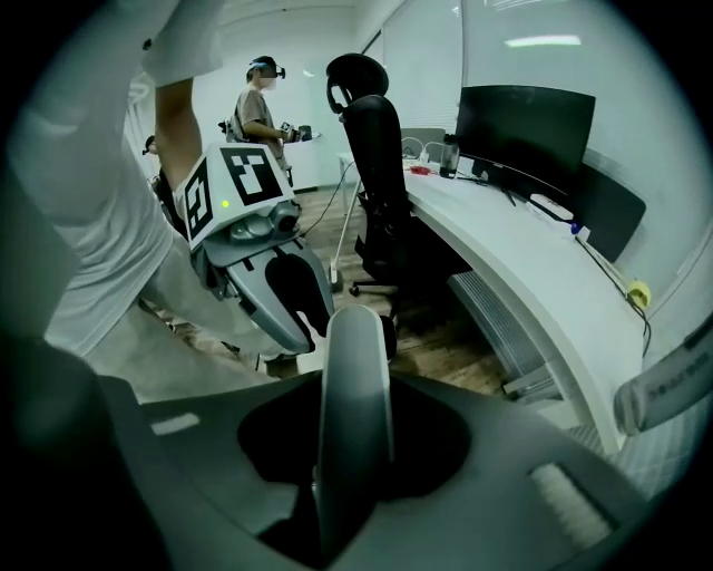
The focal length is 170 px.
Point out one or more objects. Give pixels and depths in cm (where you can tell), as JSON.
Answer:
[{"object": "monitor", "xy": [524, 129]}, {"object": "office chair", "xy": [373, 167], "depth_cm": 54.9}, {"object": "curved desk", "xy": [524, 251]}]

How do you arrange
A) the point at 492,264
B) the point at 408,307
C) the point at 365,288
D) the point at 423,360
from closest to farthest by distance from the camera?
1. the point at 492,264
2. the point at 423,360
3. the point at 408,307
4. the point at 365,288

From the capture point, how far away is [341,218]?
2093 millimetres

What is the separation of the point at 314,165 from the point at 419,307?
2913 mm

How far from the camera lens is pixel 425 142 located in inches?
38.01

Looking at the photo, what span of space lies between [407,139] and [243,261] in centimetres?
170.0

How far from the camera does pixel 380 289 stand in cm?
124.7

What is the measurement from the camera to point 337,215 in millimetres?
2150

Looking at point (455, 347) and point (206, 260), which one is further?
point (455, 347)

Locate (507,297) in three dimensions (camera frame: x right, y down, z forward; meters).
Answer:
(0.247, 0.018, 0.221)

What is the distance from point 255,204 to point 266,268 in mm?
55

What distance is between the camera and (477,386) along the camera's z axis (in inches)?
28.24

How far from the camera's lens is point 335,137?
2129mm

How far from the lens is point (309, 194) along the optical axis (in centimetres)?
282.1

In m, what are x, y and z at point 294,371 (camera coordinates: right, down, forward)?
(-0.343, 0.481, 0.853)

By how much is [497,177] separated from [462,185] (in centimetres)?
27.0

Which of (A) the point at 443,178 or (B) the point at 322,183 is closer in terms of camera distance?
(A) the point at 443,178

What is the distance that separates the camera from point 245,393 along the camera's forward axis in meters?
0.055
